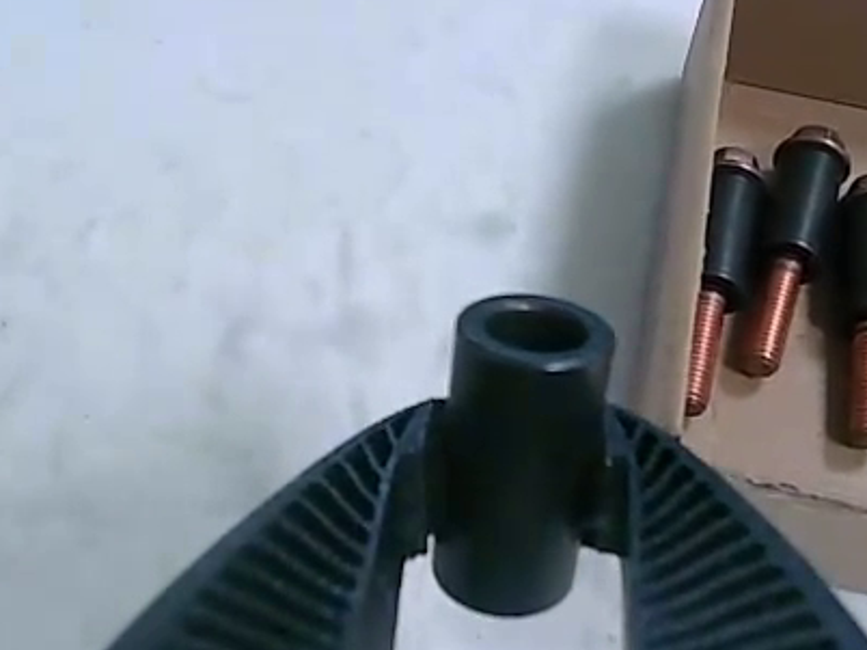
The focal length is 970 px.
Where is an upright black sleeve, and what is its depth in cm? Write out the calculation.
Pixel: (527, 450)
Edges: (507, 616), (526, 295)
Apparent size = sqrt((526 - 507)**2 + (616 - 295)**2) = 322 px
Physical size ~ 4.3 cm
Distance = focal length * physical size / apparent size = 970 * 4.3 / 322 = 13.0 cm
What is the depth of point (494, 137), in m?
0.273
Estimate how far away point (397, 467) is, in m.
0.116
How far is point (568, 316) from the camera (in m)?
0.133
